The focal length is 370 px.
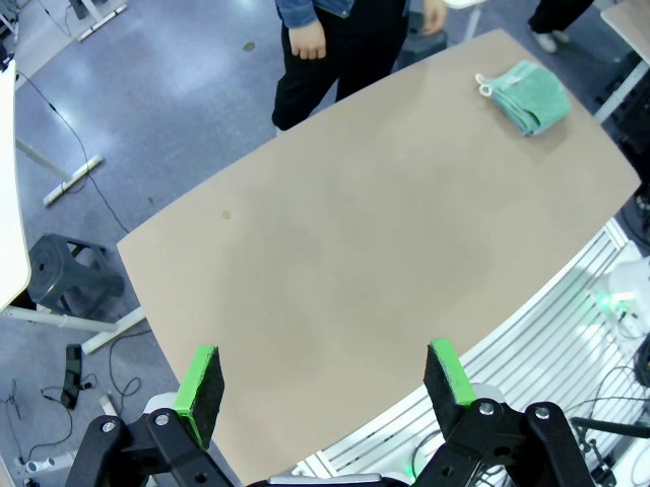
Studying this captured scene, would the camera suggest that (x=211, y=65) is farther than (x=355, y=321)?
Yes

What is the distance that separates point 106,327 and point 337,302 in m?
1.330

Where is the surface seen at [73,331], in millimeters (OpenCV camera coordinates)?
(-1329, 432, 1618)

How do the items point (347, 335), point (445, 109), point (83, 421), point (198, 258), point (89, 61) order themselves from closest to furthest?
point (347, 335) < point (198, 258) < point (445, 109) < point (83, 421) < point (89, 61)

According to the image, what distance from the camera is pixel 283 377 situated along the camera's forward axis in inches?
25.84

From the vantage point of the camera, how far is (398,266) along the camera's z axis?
2.291 ft

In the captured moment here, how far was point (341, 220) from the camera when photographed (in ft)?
2.398

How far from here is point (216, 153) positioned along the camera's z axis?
181.6cm

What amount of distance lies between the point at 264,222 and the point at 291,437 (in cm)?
42.6

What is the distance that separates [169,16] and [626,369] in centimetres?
319.8

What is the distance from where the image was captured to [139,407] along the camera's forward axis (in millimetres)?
1505

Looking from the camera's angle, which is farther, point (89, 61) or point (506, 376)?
point (89, 61)

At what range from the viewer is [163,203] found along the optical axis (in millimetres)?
1768

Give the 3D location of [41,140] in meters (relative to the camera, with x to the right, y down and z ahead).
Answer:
(-1.987, -0.773, 1.972)

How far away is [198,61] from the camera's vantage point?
79.42 inches

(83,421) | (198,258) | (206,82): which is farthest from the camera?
(206,82)

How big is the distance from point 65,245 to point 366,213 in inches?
54.41

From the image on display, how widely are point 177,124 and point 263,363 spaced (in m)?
1.693

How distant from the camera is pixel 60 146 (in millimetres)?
1936

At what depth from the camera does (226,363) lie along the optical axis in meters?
0.670

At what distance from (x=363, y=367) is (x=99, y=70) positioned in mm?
2688

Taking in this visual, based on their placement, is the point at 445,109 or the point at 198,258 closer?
the point at 198,258

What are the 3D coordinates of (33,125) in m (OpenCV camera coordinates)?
(-2.167, -0.934, 2.025)
